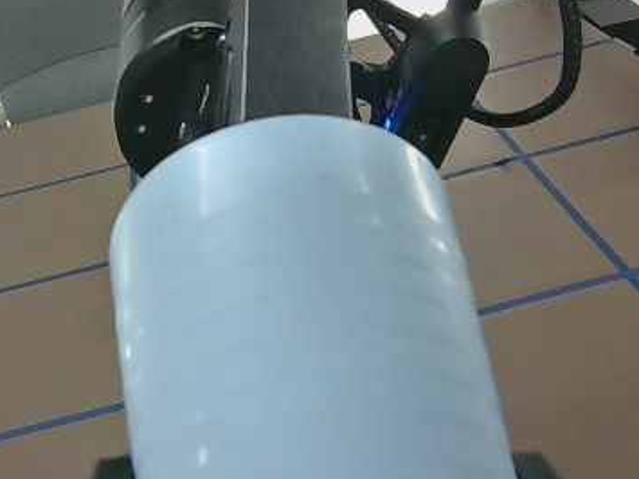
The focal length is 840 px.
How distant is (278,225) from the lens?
13.3cm

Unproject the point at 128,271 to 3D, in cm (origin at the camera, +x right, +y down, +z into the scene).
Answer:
(-3.4, 0.6, 14.6)

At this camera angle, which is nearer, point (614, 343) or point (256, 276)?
point (256, 276)

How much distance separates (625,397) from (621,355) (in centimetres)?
4.7

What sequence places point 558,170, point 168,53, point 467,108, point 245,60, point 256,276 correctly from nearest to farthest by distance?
point 256,276
point 245,60
point 168,53
point 467,108
point 558,170

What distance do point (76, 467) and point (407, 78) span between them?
0.564 meters

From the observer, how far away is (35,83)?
6.384 ft

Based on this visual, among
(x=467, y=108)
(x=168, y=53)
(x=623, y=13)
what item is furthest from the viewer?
(x=623, y=13)

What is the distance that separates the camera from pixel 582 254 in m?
0.856

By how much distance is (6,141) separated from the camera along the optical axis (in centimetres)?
131.2

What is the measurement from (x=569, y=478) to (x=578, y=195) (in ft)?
1.241

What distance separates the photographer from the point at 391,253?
0.135 m

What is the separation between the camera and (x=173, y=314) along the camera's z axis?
0.437 ft

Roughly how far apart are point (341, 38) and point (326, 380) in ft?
0.331

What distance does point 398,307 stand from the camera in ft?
0.426

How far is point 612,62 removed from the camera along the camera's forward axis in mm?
1174

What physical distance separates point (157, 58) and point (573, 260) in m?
0.673

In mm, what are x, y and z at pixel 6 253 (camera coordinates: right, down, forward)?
(-396, 18, 1037)

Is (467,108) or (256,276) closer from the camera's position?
(256,276)

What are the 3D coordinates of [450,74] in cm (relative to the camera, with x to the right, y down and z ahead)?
(4.5, -5.6, 28.7)

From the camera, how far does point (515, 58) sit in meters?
1.236

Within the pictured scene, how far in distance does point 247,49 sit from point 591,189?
81.5 cm

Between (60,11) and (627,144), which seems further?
(60,11)
